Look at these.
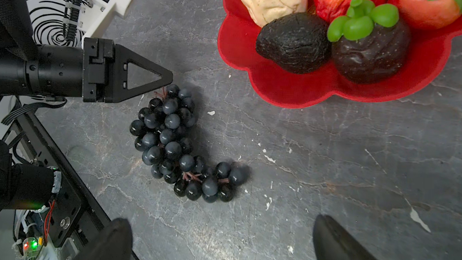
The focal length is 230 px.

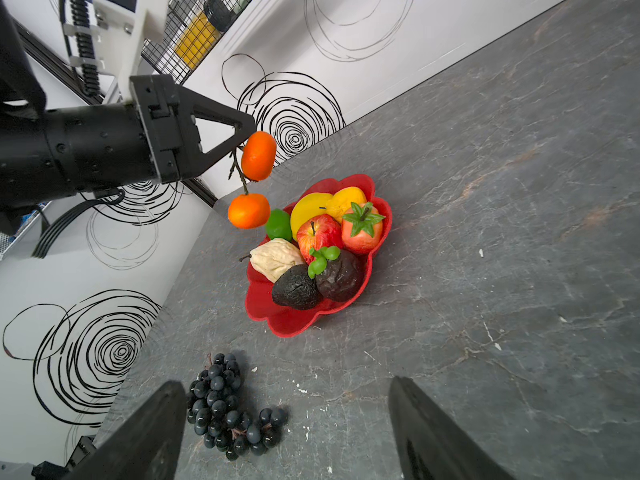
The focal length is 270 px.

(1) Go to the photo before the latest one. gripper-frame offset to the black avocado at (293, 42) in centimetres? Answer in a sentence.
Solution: Go 7.4 cm right, 3.3 cm up and 16.0 cm forward.
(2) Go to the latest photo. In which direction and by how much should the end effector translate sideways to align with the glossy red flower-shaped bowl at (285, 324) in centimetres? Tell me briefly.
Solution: 0.2 cm right, more or less.
